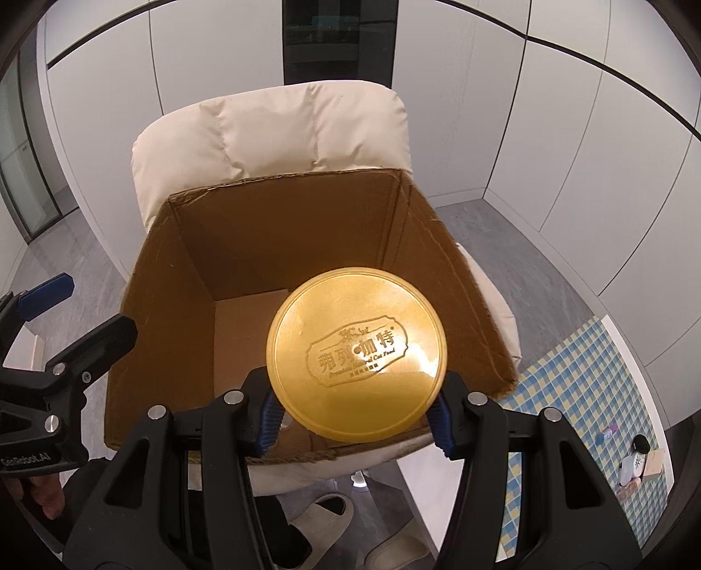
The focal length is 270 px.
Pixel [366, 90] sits 0.41m from the camera.
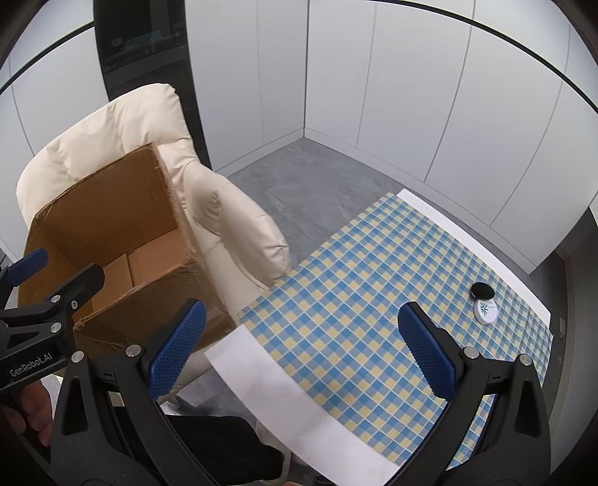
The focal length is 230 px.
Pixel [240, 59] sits 0.84m from the camera.
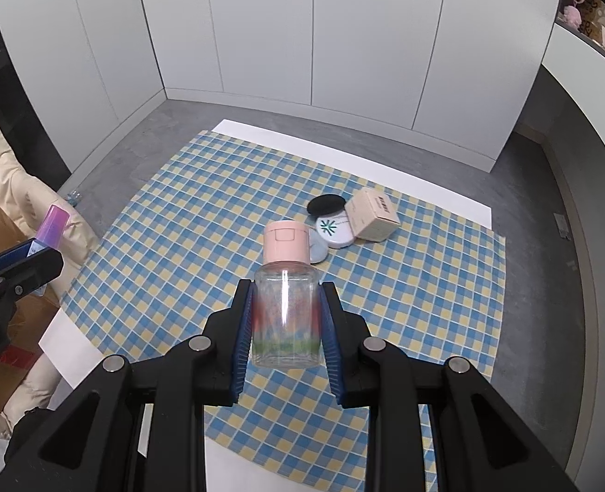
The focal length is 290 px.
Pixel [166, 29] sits 0.99m from the camera.
